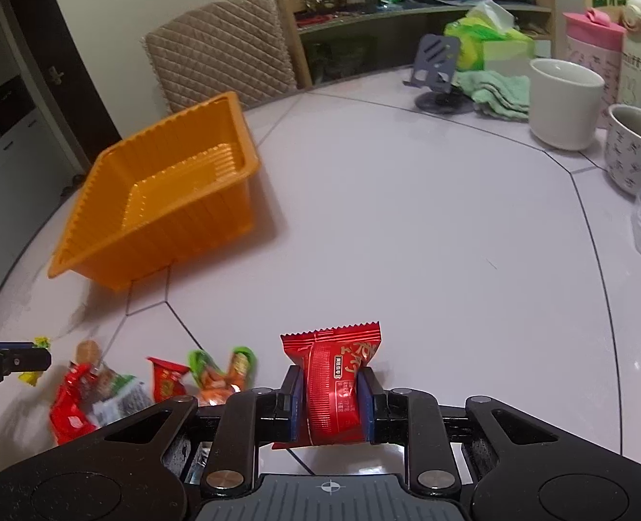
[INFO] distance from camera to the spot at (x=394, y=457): 16.8 cm
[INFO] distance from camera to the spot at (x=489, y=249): 24.9 cm
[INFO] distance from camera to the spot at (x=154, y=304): 29.4 cm
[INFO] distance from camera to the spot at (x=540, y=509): 4.0 cm
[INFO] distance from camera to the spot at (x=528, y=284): 22.0 cm
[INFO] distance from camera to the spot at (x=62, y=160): 243.4 cm
